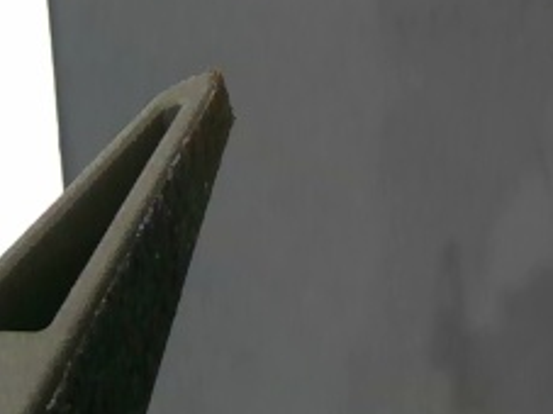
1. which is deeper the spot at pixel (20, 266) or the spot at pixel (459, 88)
The spot at pixel (459, 88).
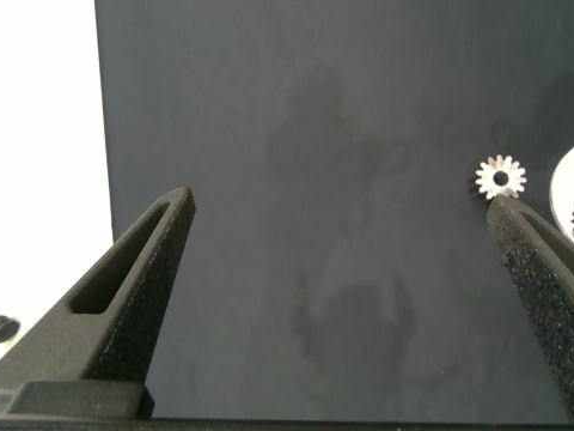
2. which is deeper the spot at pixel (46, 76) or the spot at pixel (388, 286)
The spot at pixel (46, 76).
